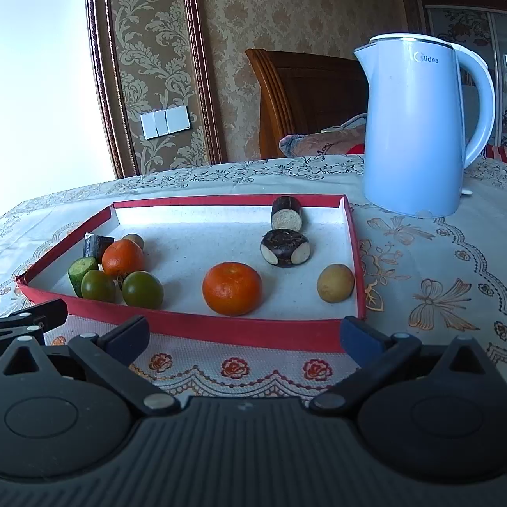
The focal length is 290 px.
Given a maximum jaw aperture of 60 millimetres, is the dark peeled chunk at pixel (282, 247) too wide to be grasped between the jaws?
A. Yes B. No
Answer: B
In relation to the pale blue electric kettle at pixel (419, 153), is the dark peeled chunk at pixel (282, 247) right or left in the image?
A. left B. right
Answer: A
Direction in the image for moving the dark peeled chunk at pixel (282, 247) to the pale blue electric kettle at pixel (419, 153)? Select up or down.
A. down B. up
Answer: B
